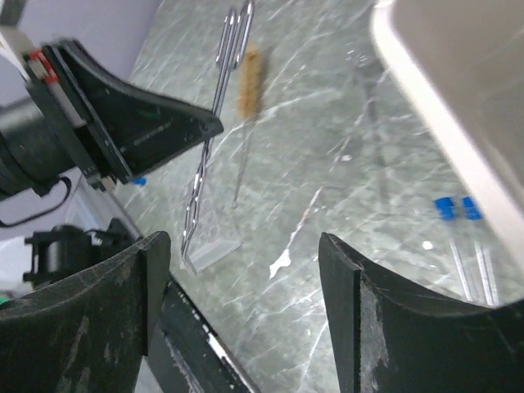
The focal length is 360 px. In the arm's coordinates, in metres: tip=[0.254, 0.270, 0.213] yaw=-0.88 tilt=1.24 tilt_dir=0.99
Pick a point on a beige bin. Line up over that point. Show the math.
Beige bin: at (490, 60)
Going straight down, the gripper lands at: (407, 263)
Gap right in the image ≈ 0.084 m
Gap up in the image ≈ 0.143 m
Image right, in the arm's axes = (cos(yaw), sin(yaw)) = (cos(-0.88), sin(-0.88)) = (0.637, -0.771)
Image up, in the arm's axes = (-sin(yaw), cos(yaw)) = (0.771, 0.637)
Move = gap right * image right + gap up * image up = 0.084 * (0.637, -0.771) + 0.143 * (0.771, 0.637) = (0.164, 0.026) m
New position = tip + move = (0.254, 0.270) + (0.164, 0.026) = (0.418, 0.296) m
Length of the move = sqrt(0.164^2 + 0.026^2) = 0.166 m
Lined up before moving (within 0.02 m)? 0.166 >= 0.02, so no
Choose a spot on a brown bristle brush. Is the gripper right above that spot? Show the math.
Brown bristle brush: at (252, 61)
Going straight down, the gripper lands at: (407, 263)
Gap right in the image ≈ -0.155 m
Gap up in the image ≈ 0.251 m
Image right, in the arm's axes = (cos(yaw), sin(yaw)) = (cos(-0.88), sin(-0.88)) = (0.637, -0.771)
Image up, in the arm's axes = (-sin(yaw), cos(yaw)) = (0.771, 0.637)
Move = gap right * image right + gap up * image up = -0.155 * (0.637, -0.771) + 0.251 * (0.771, 0.637) = (0.095, 0.279) m
New position = tip + move = (0.254, 0.270) + (0.095, 0.279) = (0.349, 0.549) m
Length of the move = sqrt(0.095^2 + 0.279^2) = 0.295 m
Lined up (within 0.02 m)? 0.295 >= 0.02, so no
